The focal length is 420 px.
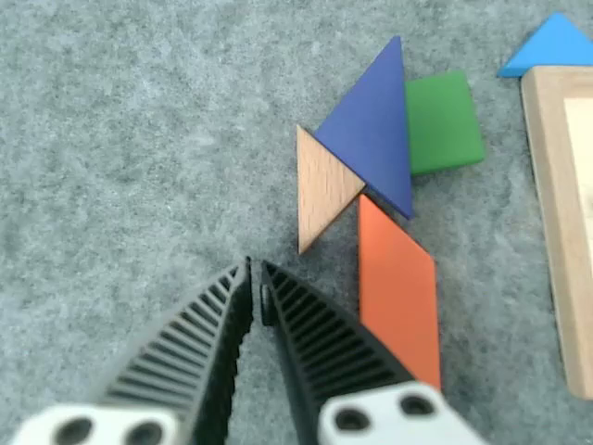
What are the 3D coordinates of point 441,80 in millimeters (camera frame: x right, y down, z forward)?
(53, -47, 144)

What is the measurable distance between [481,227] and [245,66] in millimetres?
103

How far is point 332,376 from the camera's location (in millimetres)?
82

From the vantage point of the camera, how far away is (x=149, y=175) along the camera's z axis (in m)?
0.14

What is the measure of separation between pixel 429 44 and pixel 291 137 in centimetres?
6.4

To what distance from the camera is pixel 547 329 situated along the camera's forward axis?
0.14 meters

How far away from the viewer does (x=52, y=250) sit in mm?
139

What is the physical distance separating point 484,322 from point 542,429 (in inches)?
1.53

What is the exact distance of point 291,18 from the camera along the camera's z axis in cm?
15.9

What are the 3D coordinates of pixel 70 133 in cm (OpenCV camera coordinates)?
(-7.5, -2.9, 14.7)

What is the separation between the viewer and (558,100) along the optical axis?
0.490 ft

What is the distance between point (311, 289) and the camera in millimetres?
112

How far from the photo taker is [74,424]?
69 millimetres

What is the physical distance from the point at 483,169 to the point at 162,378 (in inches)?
4.93

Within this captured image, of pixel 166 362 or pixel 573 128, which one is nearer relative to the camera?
pixel 166 362

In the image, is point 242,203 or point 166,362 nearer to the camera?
point 166,362
